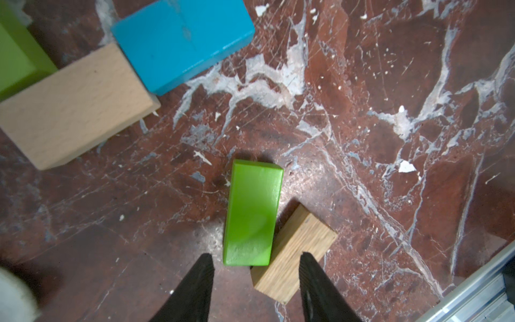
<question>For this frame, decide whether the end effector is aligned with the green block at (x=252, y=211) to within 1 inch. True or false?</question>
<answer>True</answer>
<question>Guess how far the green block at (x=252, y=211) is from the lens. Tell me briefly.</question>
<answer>The green block at (x=252, y=211) appears at a camera distance of 4.2 inches.</answer>
